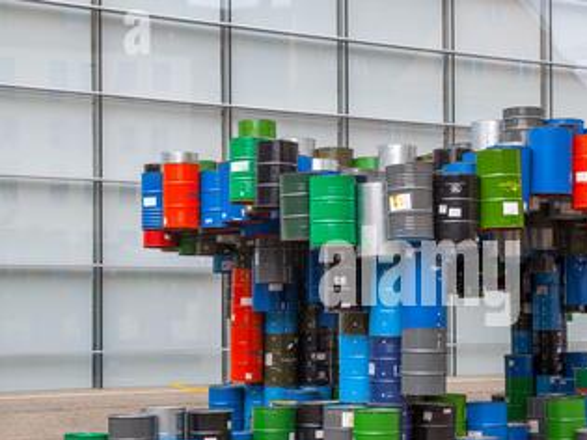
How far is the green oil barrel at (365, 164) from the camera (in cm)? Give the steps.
Edges: (352, 163), (379, 163)
Real size ~ 37.4 cm
Apparent size = 379 - 352 = 27 px
Focal length ~ 1240 px
Depth = focal length * real size / apparent size = 1240 * 37.4 / 27 = 1717.6 cm
